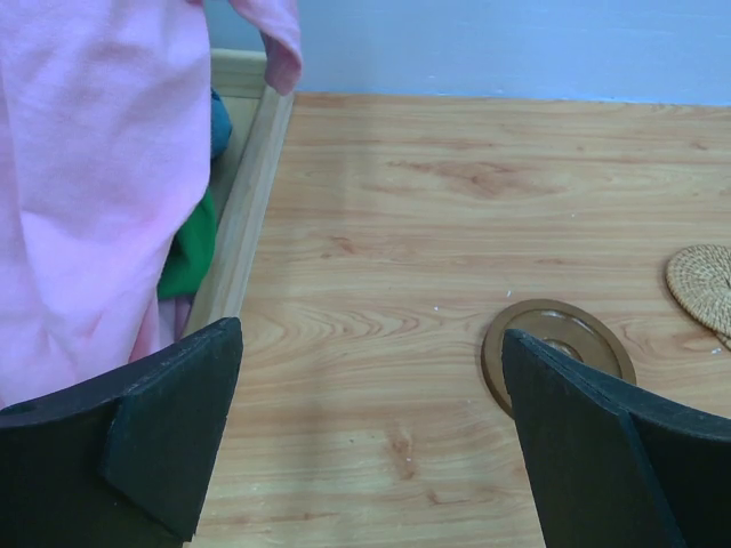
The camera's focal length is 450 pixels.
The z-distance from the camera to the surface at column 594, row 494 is 8.6 centimetres.
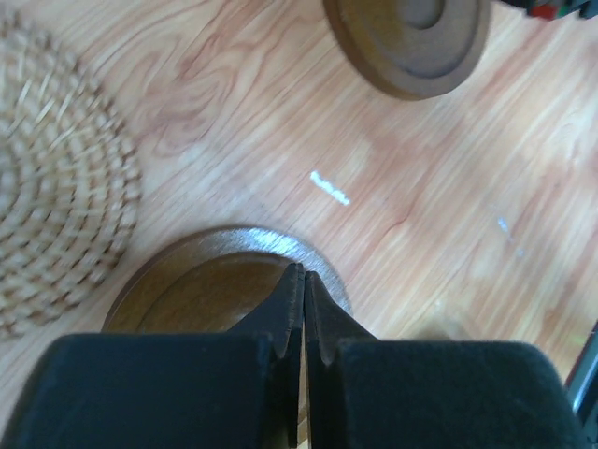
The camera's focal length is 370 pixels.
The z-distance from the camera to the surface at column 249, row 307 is 15.5 centimetres.
